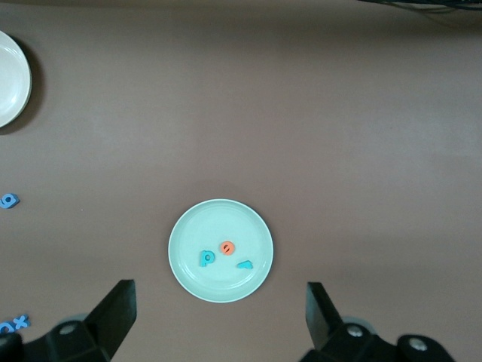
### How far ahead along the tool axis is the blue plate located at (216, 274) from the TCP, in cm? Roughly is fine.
39

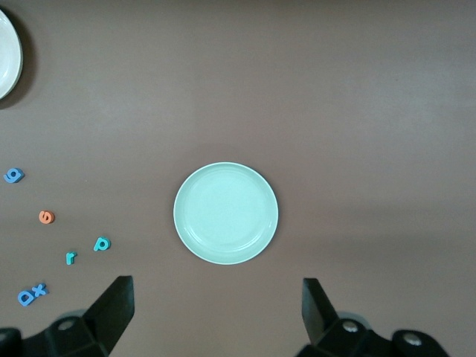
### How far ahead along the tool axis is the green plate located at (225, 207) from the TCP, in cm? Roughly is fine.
40

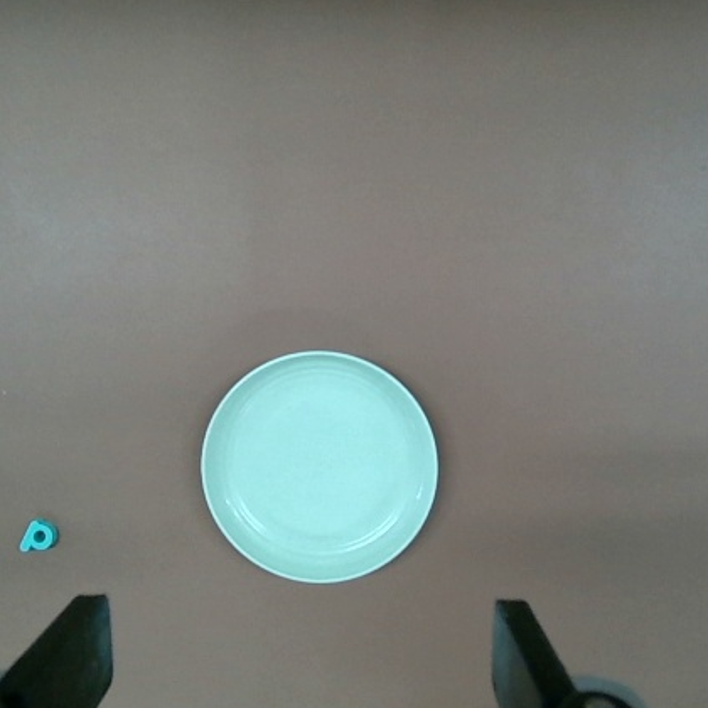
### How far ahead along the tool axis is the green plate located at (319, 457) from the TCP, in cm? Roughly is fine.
40

